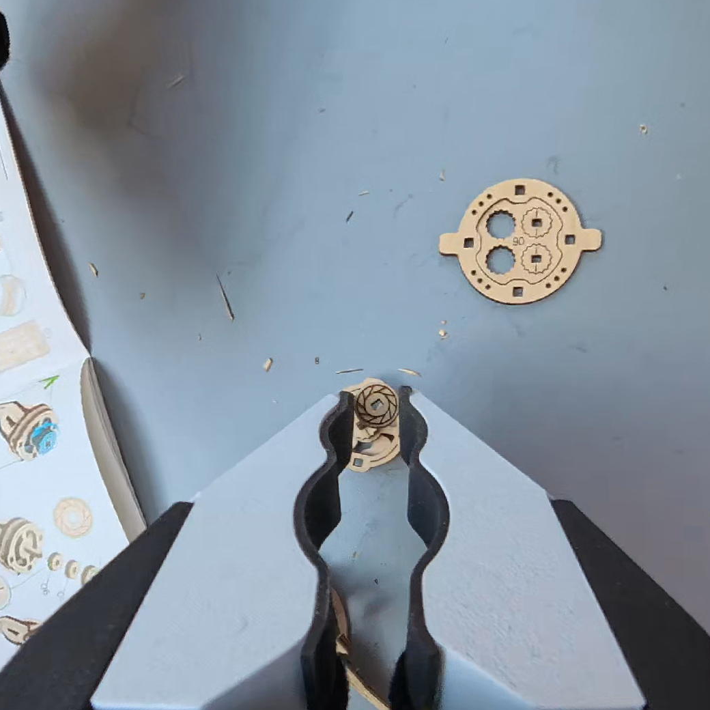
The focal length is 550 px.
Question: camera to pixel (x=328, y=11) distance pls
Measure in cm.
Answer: 21.9 centimetres

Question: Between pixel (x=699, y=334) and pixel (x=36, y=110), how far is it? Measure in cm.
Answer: 25.5 centimetres

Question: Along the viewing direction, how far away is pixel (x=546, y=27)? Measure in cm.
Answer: 20.3 centimetres

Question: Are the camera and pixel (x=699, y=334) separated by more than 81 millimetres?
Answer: yes

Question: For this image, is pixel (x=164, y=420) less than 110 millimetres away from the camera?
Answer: no

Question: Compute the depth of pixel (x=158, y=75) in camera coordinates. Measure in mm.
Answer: 228 millimetres

